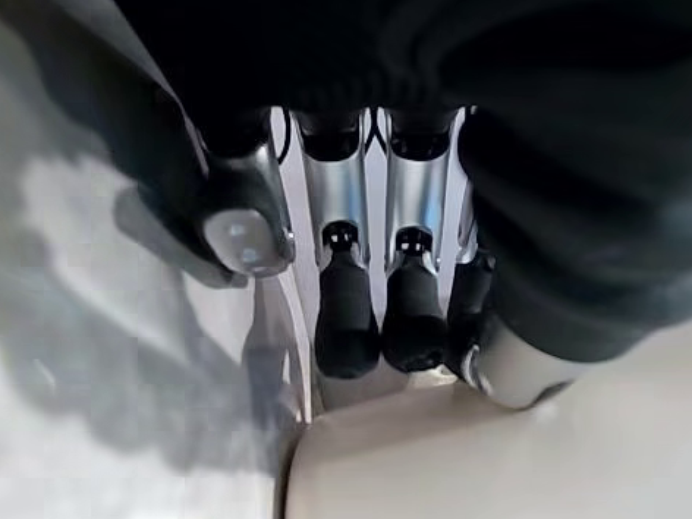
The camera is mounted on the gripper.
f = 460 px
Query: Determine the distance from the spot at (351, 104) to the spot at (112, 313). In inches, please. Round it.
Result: 2 inches
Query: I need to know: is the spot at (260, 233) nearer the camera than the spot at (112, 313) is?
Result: no
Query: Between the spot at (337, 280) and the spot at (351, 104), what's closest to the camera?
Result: the spot at (351, 104)
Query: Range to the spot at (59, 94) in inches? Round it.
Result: 3 inches
